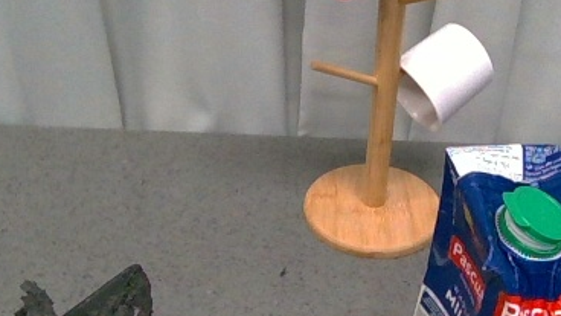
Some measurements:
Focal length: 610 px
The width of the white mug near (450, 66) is 9 cm.
